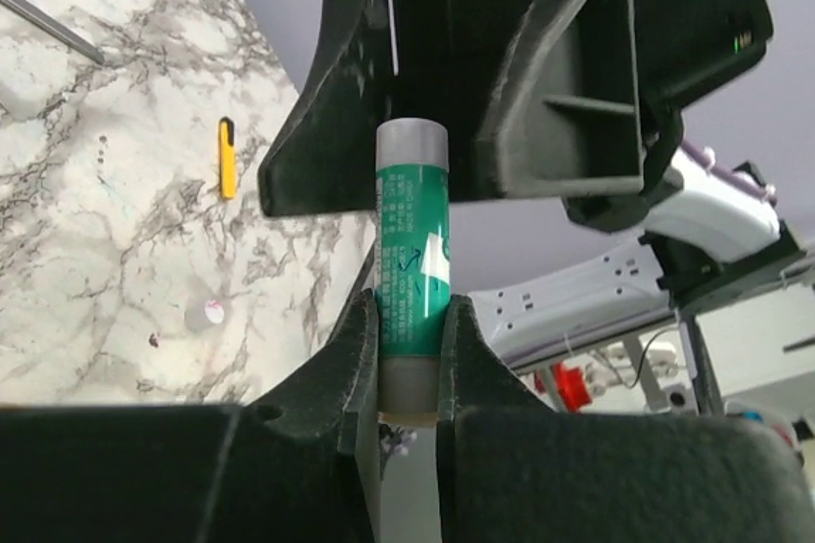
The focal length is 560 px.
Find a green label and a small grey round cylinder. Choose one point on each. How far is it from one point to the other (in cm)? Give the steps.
Green label: pixel (413, 192), depth ≈ 13.6 cm
Small grey round cylinder: pixel (406, 139), depth ≈ 13.9 cm
Offset in the image plane ≈ 1.3 cm
Depth offset = 13.9 − 13.6 = 0.3 cm
Distance = √(offset in the image plane² + depth offset²) = √(1.3² + 0.3²) = 1.3 cm
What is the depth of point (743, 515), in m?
0.029
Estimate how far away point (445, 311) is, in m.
0.129
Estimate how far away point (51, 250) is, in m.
0.342
